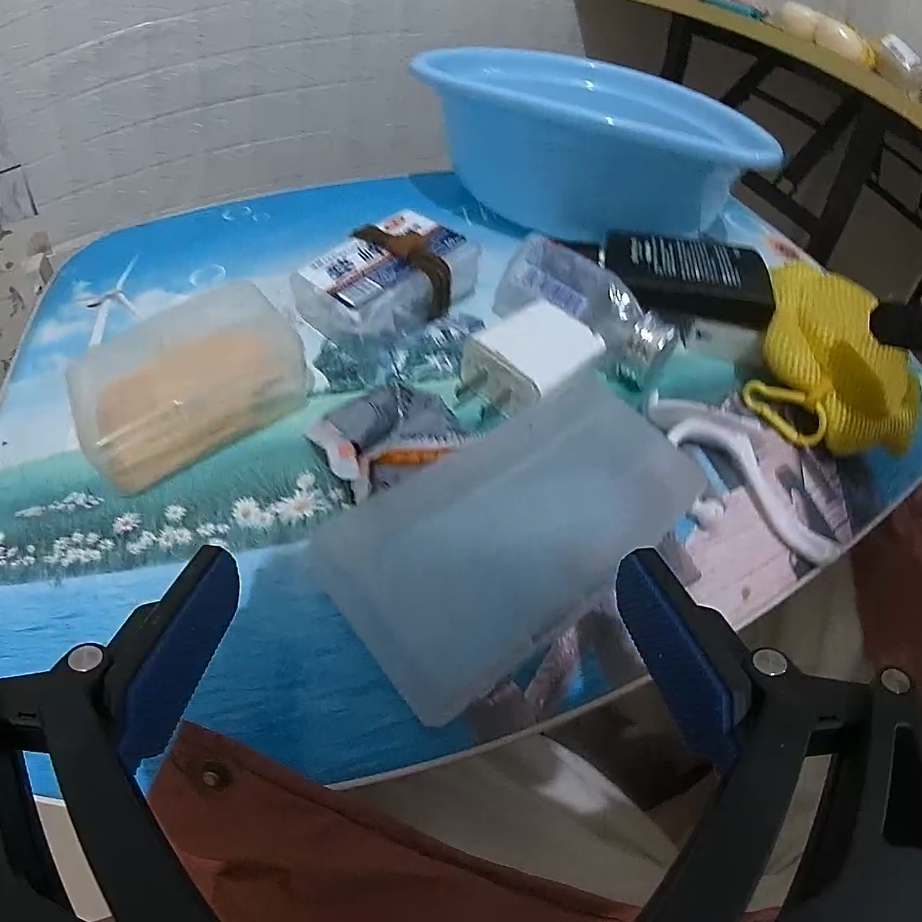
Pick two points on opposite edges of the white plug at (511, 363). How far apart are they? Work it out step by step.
Real size ~ 5.9 cm
Edges: (459, 393), (584, 324)
Size in pixels = sqrt((584 - 459)**2 + (393 - 324)**2) = 143 px
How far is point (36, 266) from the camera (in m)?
0.610
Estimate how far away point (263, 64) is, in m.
0.579
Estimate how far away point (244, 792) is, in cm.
9.6
